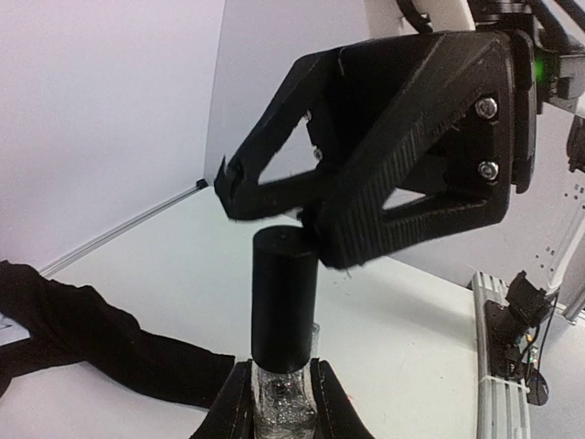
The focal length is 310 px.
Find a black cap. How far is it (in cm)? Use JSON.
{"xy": [285, 251], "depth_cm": 6.4}
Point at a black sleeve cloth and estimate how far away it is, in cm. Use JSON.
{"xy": [71, 325], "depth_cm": 30.3}
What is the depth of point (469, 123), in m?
0.084
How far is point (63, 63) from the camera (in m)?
0.366
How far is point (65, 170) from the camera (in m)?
0.450
